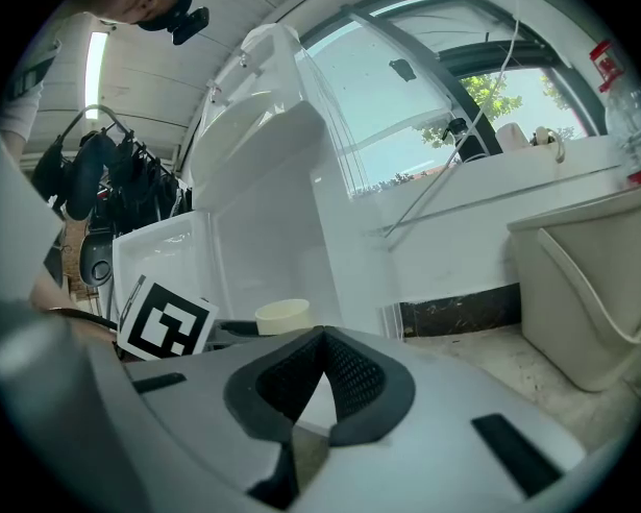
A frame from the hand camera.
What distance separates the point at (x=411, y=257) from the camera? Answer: 34.0 centimetres
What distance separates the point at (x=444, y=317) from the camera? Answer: 30.1 centimetres
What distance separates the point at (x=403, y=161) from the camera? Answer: 61.1 centimetres
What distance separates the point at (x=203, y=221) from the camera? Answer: 28.0 centimetres
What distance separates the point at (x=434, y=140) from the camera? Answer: 51.7 centimetres
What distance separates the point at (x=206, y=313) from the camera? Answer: 11.3 centimetres
